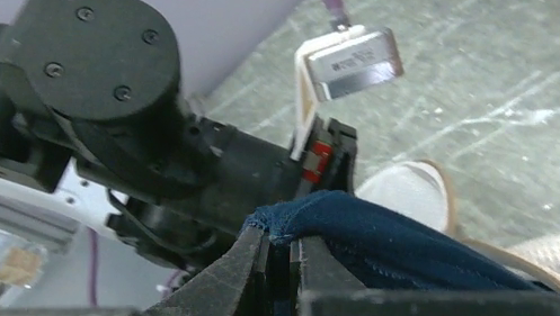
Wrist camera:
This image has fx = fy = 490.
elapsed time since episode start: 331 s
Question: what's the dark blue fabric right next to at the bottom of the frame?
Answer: the black gripper fingers

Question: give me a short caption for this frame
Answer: Gripper holding fabric near a black robot arm

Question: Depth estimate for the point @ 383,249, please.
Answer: 133mm

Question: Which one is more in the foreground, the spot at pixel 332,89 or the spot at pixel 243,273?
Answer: The spot at pixel 243,273

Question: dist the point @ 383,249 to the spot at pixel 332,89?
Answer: 114mm

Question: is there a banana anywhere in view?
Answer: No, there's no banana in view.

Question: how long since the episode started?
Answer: It's been 331 s since the episode started.

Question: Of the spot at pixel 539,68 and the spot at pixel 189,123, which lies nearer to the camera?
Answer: The spot at pixel 189,123

